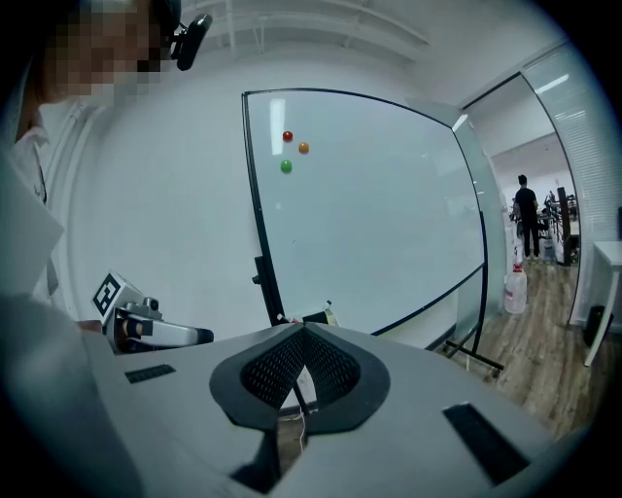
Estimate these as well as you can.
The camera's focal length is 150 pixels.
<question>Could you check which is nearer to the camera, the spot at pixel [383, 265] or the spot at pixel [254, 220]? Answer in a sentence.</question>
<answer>Of the spot at pixel [254, 220] and the spot at pixel [383, 265], the one nearer the lens is the spot at pixel [254, 220].</answer>
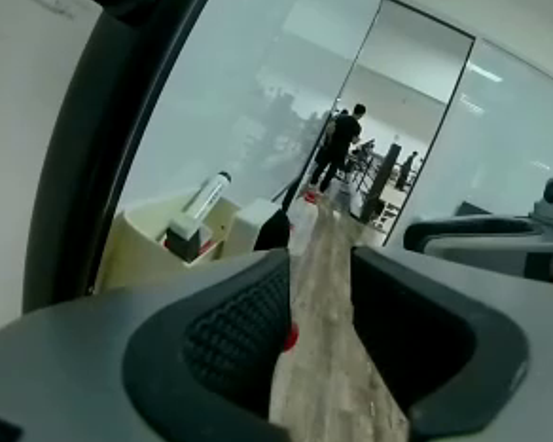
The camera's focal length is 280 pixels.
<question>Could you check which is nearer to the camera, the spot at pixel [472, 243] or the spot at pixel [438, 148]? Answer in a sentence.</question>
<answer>Of the spot at pixel [438, 148] and the spot at pixel [472, 243], the one nearer the lens is the spot at pixel [472, 243].</answer>
